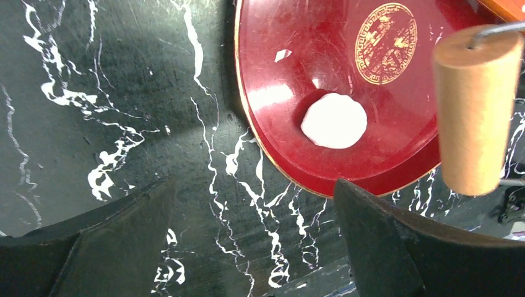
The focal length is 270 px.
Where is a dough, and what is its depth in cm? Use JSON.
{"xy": [334, 120], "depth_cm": 23.6}
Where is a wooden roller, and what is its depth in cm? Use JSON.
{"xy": [476, 72], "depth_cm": 10.8}
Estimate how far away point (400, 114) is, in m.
0.283
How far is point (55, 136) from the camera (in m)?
0.186
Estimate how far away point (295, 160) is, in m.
0.259
